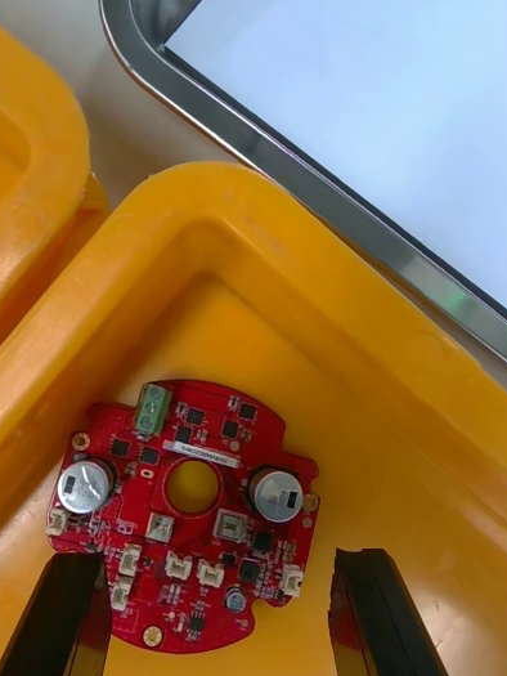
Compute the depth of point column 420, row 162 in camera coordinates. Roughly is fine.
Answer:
about 8 in
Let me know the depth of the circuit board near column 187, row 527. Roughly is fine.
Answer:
about 7 in
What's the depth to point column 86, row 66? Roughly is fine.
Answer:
about 7 in
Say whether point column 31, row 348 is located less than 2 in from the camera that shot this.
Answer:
no
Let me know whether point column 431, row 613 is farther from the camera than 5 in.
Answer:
yes
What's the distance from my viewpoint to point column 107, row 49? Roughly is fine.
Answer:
about 7 in
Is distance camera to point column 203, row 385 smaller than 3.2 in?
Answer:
no
